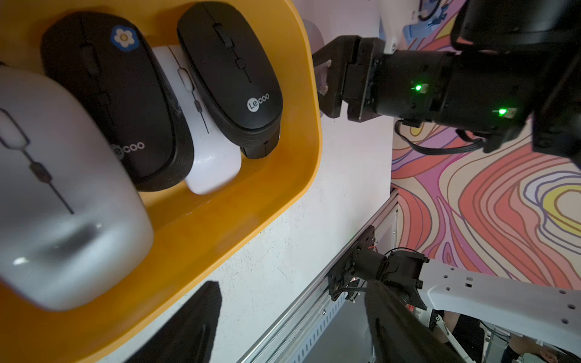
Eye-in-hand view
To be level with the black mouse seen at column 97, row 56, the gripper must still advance 6.2 cm.
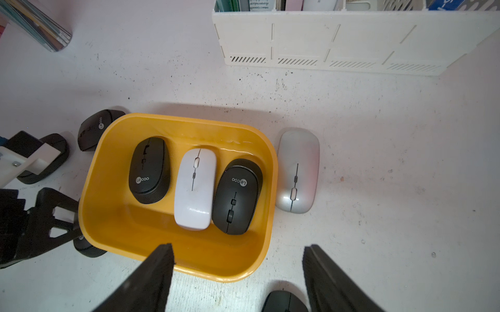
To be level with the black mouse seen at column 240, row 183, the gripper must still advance 13.4 cm.
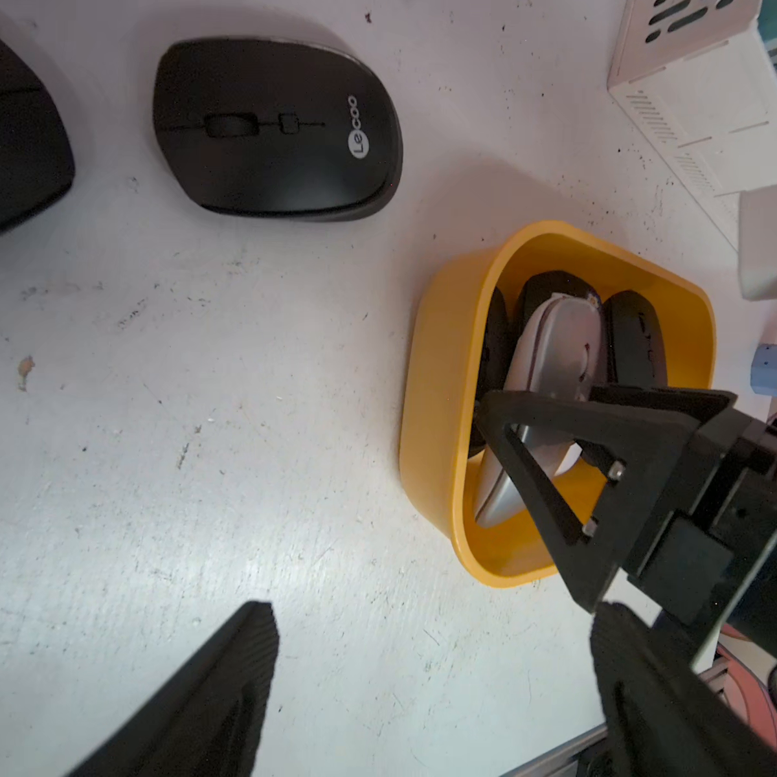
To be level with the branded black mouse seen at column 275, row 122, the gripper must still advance 11.8 cm.
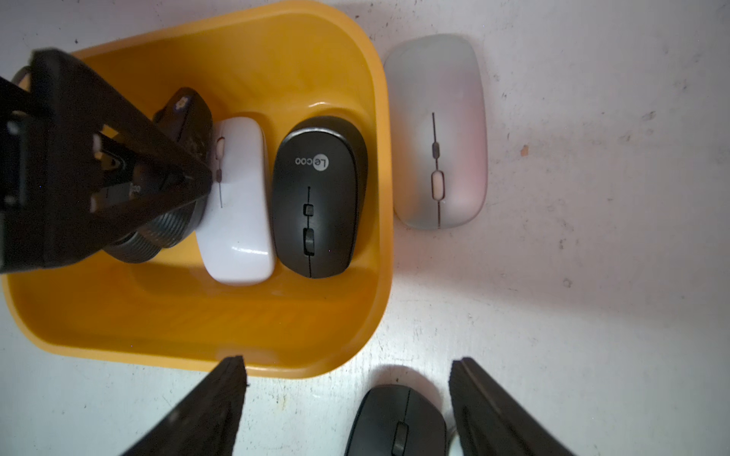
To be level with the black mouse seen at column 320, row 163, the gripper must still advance 9.0 cm.
